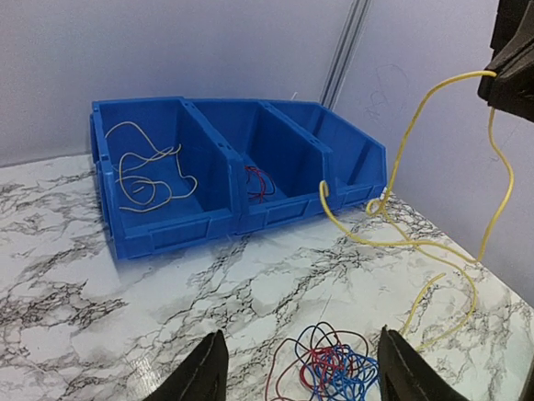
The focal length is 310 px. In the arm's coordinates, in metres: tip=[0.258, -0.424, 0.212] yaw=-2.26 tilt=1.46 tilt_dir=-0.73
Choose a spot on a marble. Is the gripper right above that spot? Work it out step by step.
Marble: pixel (96, 327)
Where the gripper would land: below the picture
Gap right in the picture ≈ -0.148 m
Gap up in the picture ≈ 0.081 m
Picture right, in the arm's axes = (cos(yaw), sin(yaw)) = (cos(-2.26), sin(-2.26)) = (-0.636, -0.772)
Picture up, in the arm's axes = (-sin(yaw), cos(yaw)) = (0.772, -0.636)
Move = gap right × picture right + gap up × picture up = -0.148 × (-0.636, -0.772) + 0.081 × (0.772, -0.636) = (0.157, 0.063) m
New position = tip + move = (0.258, -0.424) + (0.157, 0.063) = (0.415, -0.361) m
Distance to move = √(0.157² + 0.063²) = 0.169 m
Lined up (within 0.02 m)? 0.169 ≥ 0.02, so no
